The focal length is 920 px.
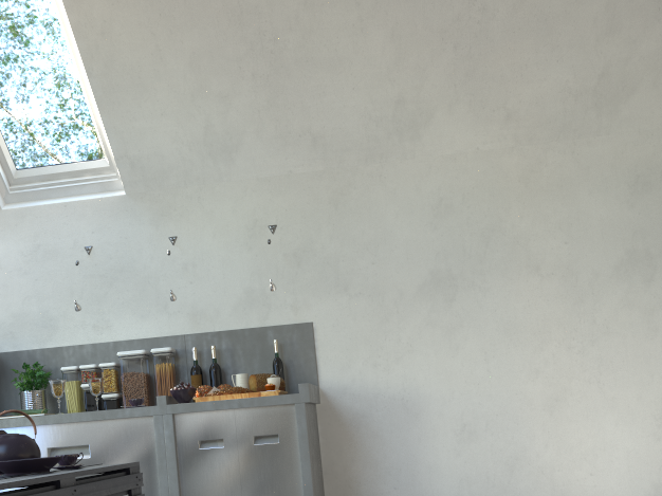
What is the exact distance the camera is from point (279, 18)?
5005 mm

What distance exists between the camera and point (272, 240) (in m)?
5.50

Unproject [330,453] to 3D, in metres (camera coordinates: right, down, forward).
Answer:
(-0.01, 1.18, 5.24)

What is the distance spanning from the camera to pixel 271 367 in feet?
17.6

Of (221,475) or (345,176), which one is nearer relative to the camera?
(221,475)

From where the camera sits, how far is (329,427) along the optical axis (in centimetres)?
527

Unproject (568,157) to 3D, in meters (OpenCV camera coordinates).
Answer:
(1.34, -0.50, 5.44)

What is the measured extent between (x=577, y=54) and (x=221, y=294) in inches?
92.3

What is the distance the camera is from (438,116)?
5357 mm

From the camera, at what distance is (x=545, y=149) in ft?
17.9

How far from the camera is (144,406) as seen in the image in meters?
4.91

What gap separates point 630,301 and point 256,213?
2.17m

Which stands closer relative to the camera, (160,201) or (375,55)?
(375,55)

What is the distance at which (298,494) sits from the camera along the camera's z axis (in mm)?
4682

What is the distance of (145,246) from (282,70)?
1.33 m

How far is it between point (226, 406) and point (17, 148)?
7.01ft

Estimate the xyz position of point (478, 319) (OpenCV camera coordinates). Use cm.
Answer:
(83, 41, 531)

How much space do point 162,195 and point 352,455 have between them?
6.28 feet

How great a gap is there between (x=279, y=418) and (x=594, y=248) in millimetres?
2033

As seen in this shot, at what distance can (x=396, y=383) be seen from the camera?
5.29 meters

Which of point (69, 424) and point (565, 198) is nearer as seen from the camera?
point (69, 424)

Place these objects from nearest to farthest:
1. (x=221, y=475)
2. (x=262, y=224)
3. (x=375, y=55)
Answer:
(x=221, y=475) < (x=375, y=55) < (x=262, y=224)

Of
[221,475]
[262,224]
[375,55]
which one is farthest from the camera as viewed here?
[262,224]
